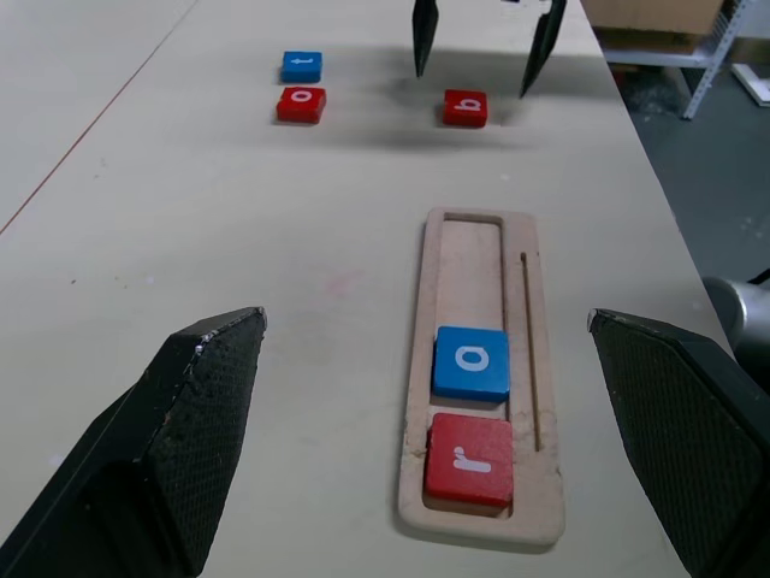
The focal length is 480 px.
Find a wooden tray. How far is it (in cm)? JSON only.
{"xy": [479, 276], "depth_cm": 24.3}
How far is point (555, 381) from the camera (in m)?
0.21
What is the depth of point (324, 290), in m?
0.24
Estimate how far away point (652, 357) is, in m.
0.08
